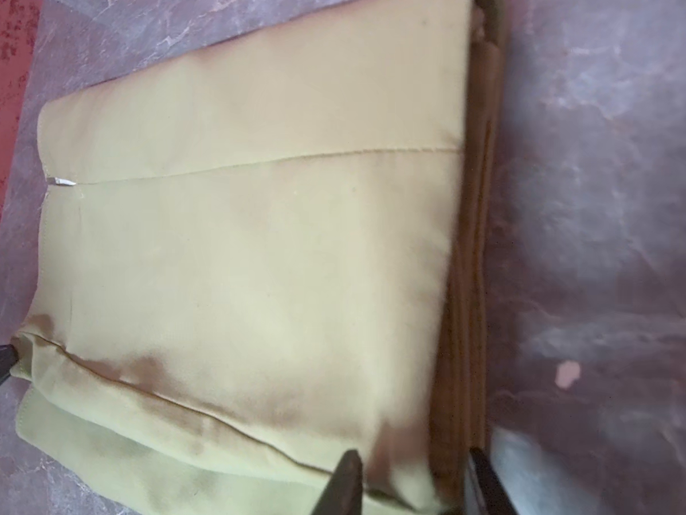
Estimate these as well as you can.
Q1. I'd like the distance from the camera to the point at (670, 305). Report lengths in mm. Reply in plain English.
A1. The estimated depth of the point at (670, 305) from the camera is 81 mm.

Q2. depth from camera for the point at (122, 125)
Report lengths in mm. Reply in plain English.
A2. The scene depth at the point at (122, 125) is 239 mm.

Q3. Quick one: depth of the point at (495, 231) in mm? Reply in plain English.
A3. The z-distance from the camera to the point at (495, 231) is 112 mm.

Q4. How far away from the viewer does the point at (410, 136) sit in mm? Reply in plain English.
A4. The point at (410, 136) lies at roughly 109 mm from the camera.

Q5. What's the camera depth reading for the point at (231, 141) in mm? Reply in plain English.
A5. The distance between the lens and the point at (231, 141) is 162 mm.

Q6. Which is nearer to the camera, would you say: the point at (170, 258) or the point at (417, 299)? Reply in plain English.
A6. Between the point at (170, 258) and the point at (417, 299), the lens is nearest to the point at (417, 299).

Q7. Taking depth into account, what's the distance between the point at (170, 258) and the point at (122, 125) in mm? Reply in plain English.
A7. The direct distance between the point at (170, 258) and the point at (122, 125) works out to 94 mm.

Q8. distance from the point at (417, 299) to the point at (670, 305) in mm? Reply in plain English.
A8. The point at (417, 299) and the point at (670, 305) are 63 mm apart.

